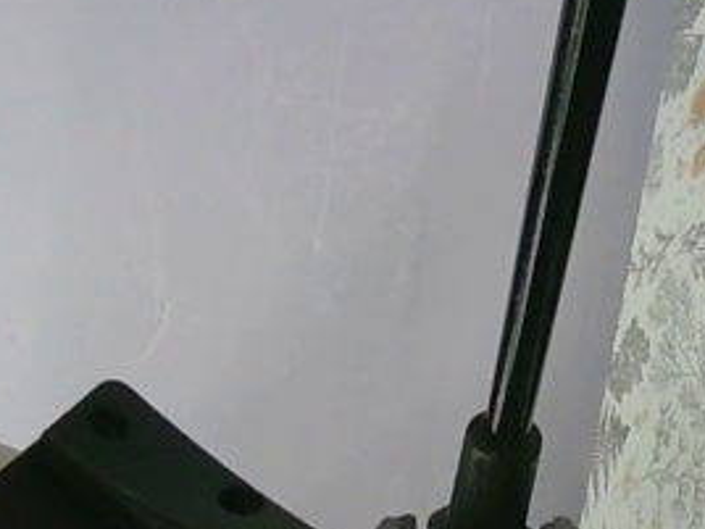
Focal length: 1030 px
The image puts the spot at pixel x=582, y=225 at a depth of 29.9 inches.
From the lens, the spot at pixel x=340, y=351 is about 29.8 inches away.
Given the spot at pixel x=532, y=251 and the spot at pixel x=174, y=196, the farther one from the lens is the spot at pixel x=174, y=196.
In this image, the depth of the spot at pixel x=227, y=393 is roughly 29.6 inches.
